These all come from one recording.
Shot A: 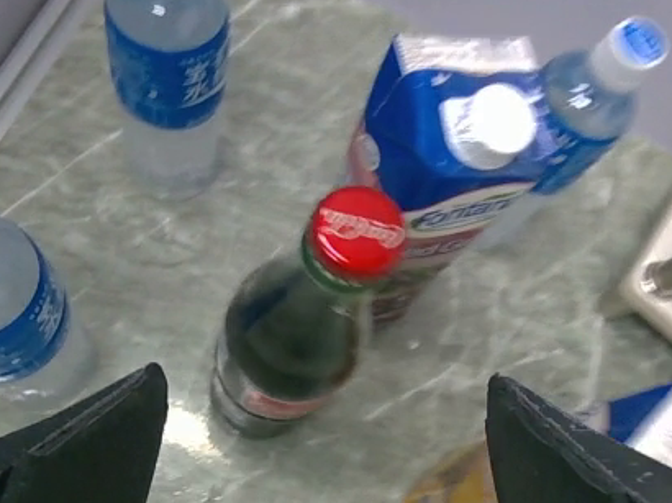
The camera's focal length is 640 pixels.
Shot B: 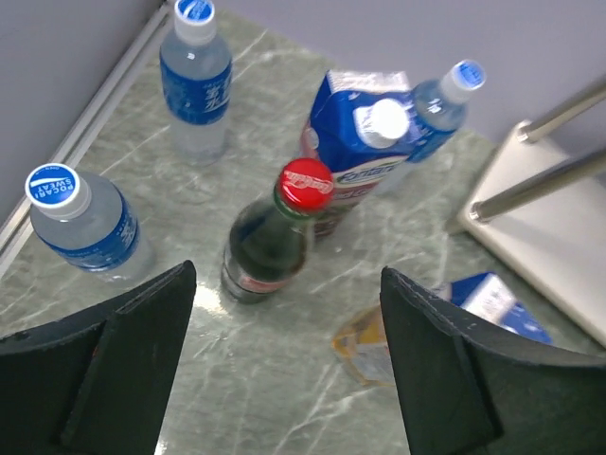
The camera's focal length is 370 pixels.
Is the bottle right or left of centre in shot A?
Left

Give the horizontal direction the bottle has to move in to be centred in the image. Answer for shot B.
Right

